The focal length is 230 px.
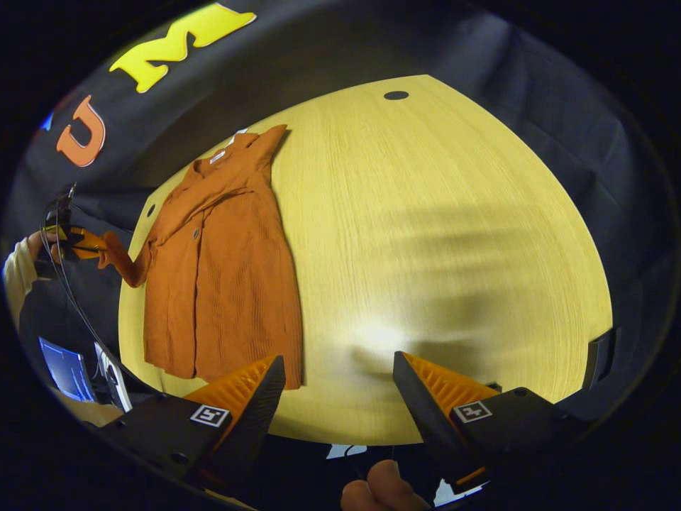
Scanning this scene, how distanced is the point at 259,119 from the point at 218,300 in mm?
573

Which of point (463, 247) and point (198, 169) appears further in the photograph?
point (198, 169)

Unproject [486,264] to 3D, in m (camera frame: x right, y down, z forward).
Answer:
(0.146, 0.009, 0.195)

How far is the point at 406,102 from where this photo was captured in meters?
0.349

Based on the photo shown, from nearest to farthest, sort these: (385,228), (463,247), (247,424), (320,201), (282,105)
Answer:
(247,424) → (463,247) → (385,228) → (320,201) → (282,105)

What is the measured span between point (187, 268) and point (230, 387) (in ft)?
1.112

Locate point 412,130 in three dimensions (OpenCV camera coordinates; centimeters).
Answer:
(11.7, -23.0, 30.6)

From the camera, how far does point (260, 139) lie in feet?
1.329

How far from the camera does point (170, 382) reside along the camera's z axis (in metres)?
0.282

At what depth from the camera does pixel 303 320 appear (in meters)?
0.244

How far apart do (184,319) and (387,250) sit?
343mm

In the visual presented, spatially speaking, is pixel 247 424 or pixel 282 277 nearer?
pixel 247 424

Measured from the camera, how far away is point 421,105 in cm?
33.2

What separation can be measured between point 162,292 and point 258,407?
1.434 feet

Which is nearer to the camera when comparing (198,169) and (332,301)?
(332,301)

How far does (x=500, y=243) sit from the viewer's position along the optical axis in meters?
0.196

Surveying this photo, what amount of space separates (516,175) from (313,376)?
1.219ft

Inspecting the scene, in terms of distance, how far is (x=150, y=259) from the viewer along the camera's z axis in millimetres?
438

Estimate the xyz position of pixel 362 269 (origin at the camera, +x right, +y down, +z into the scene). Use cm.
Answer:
(2.3, 1.7, 24.3)

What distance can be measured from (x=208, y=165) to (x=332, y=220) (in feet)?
1.533

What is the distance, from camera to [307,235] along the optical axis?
0.288 metres

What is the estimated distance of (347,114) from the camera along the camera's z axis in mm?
388

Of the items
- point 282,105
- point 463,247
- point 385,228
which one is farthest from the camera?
point 282,105
